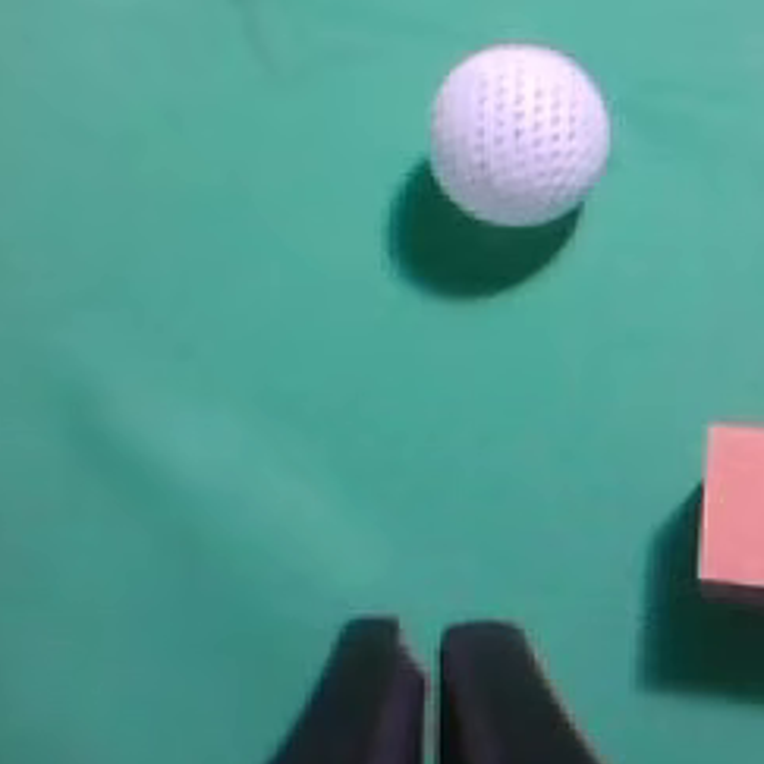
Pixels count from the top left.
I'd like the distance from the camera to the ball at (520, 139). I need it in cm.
Somewhere near 33.0 centimeters.

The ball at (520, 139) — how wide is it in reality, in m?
Roughly 0.040 meters.

